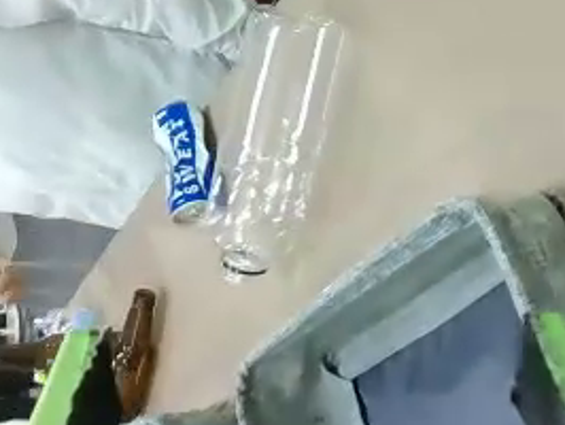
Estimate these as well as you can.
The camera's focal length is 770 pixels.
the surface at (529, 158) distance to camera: 44.1 cm.
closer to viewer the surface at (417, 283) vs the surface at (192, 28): The surface at (417, 283).
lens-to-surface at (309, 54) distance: 64.5 cm.
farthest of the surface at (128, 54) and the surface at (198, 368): The surface at (128, 54).
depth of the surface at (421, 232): 40.6 cm.
